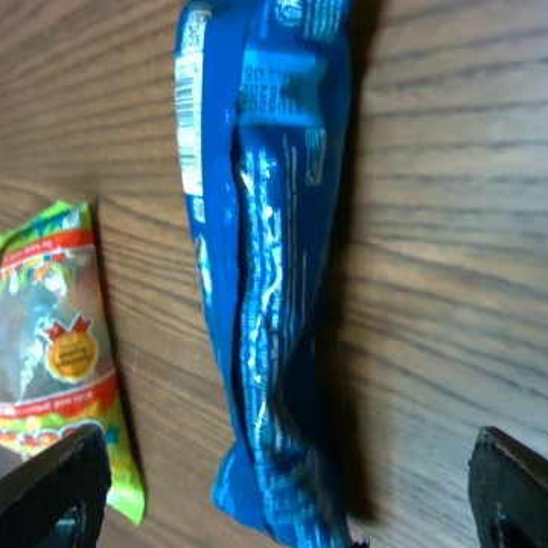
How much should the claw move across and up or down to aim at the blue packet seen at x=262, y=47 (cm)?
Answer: left: 0.6 cm, up: 7.1 cm
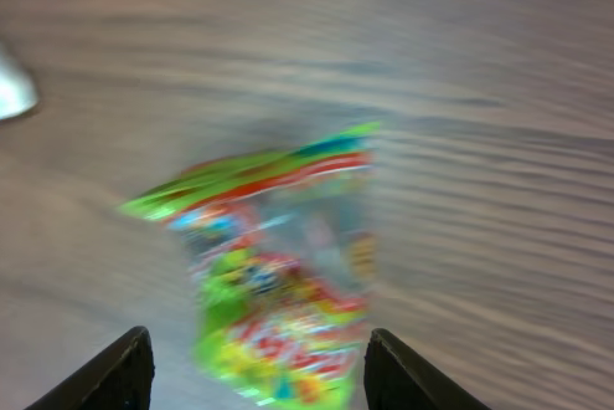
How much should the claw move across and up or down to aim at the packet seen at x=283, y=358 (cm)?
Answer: right: 1.5 cm, down: 10.8 cm
